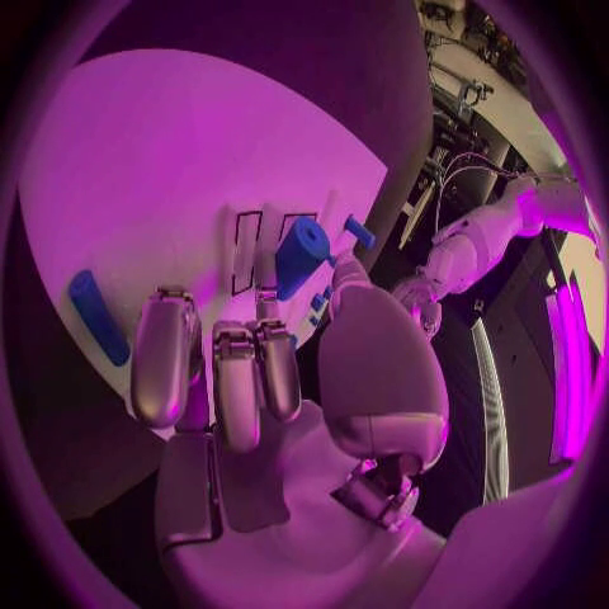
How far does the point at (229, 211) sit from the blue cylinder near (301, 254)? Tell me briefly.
About 53 mm apart.

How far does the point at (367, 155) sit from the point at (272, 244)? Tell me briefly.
About 163 mm apart.

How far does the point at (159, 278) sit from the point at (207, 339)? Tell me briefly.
About 74 mm apart.

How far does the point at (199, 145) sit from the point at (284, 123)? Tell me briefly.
About 57 mm apart.

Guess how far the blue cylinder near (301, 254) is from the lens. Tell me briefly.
Its depth is about 112 mm.

